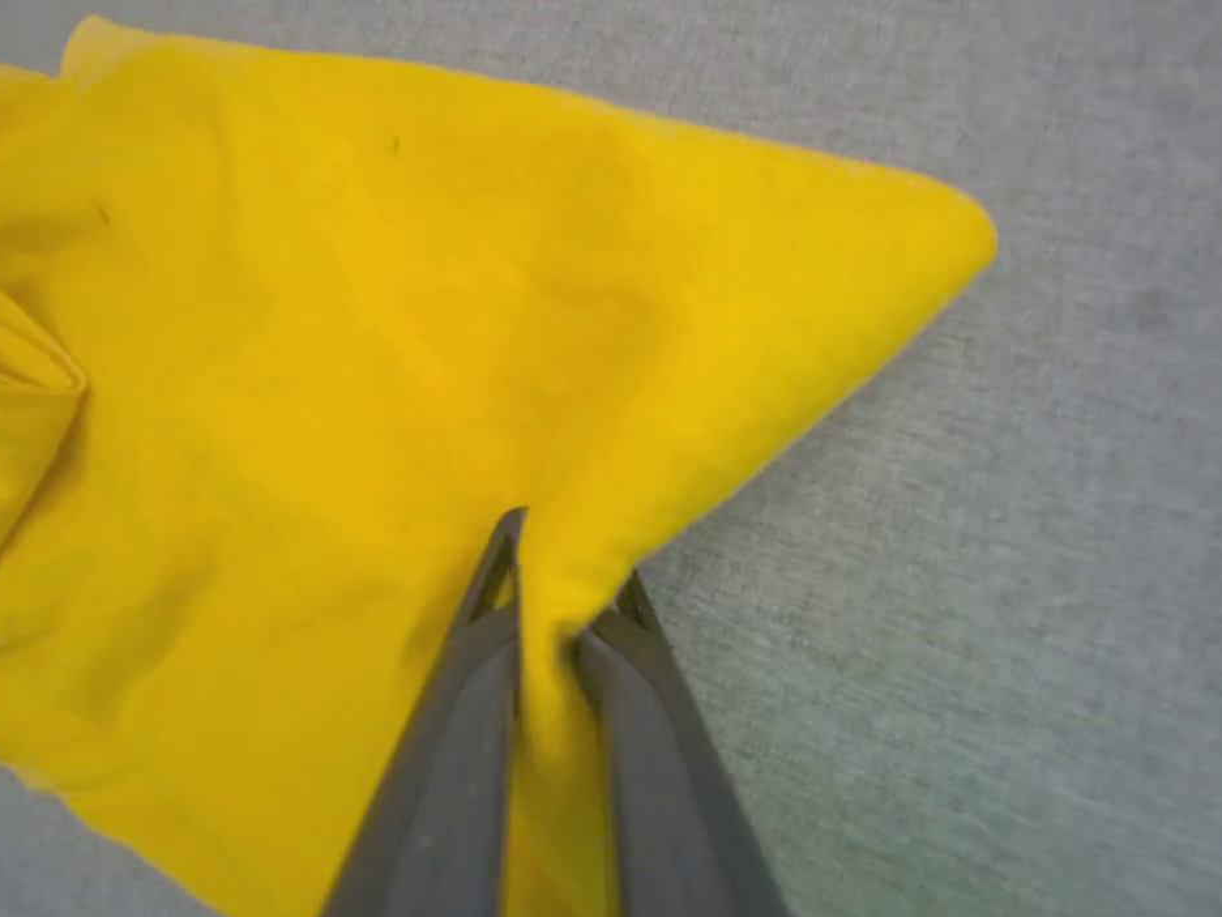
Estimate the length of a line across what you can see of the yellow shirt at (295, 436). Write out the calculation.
Physical size ~ 17.7 cm
Edges: (190, 890), (382, 62)
Apparent size = sqrt((382 - 190)**2 + (890 - 62)**2) = 850 px
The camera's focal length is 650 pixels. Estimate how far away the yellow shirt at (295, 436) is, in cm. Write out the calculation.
Distance = focal length * physical size / apparent size = 650 * 17.7 / 850 = 13.5 cm
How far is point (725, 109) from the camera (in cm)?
12.6
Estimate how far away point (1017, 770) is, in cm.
9.0
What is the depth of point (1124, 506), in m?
0.093
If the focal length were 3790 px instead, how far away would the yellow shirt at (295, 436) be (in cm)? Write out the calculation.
Distance = focal length * physical size / apparent size = 3790 * 17.7 / 850 = 78.9 cm
